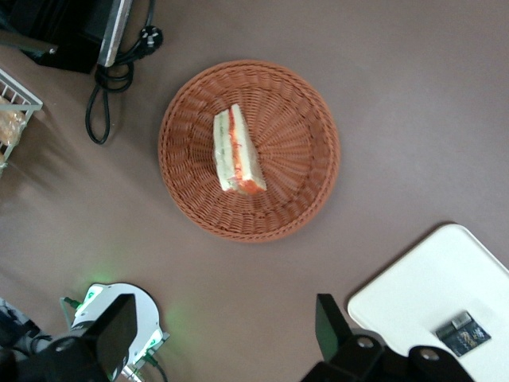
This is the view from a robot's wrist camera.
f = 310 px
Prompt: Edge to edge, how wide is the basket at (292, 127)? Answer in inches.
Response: about 11.5 in

